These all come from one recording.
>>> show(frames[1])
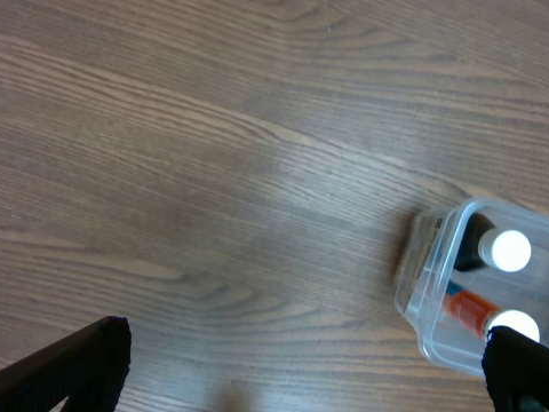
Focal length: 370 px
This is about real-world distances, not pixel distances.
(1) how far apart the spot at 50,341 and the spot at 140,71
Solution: It's about 10.4 inches.
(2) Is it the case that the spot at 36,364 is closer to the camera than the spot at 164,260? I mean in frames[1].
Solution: Yes.
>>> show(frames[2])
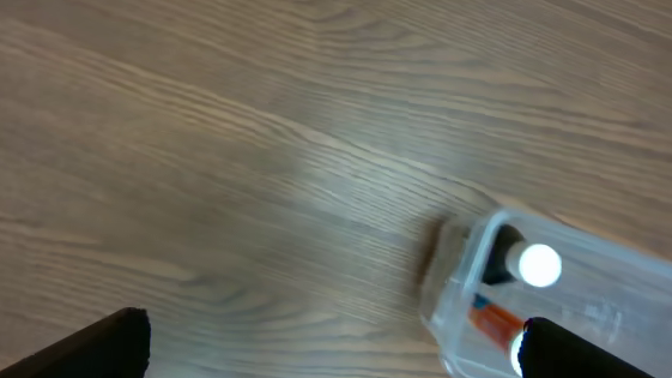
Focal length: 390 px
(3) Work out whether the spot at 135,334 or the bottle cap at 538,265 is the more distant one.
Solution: The bottle cap at 538,265 is the more distant one.
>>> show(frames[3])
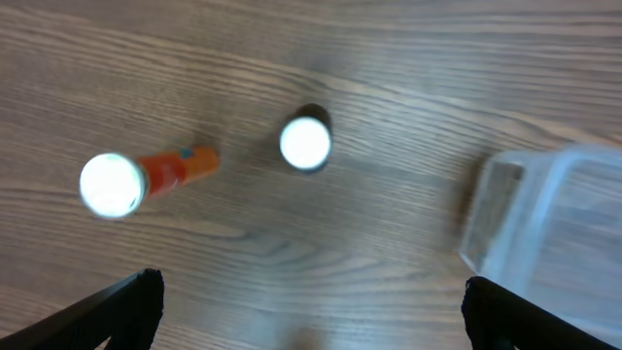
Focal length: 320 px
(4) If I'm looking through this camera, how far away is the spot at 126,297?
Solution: That's 3.0 inches.
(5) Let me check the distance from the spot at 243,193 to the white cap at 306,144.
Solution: 5.6 inches or so.
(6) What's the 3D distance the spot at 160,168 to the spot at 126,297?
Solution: My estimate is 5.3 inches.
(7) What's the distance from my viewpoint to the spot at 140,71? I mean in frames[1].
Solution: I'd say 14.0 inches.
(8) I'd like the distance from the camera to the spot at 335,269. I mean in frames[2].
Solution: Close to 14.5 inches.
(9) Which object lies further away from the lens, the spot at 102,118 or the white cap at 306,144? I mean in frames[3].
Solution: The spot at 102,118 is further away.
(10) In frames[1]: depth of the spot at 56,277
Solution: 14.1 inches from the camera.
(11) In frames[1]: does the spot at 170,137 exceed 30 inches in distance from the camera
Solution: No.
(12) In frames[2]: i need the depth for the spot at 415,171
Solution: Somewhere near 14.9 inches.
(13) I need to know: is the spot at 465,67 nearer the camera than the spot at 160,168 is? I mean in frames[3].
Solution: No.
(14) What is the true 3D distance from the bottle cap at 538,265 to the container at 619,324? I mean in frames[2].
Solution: My estimate is 8.5 inches.
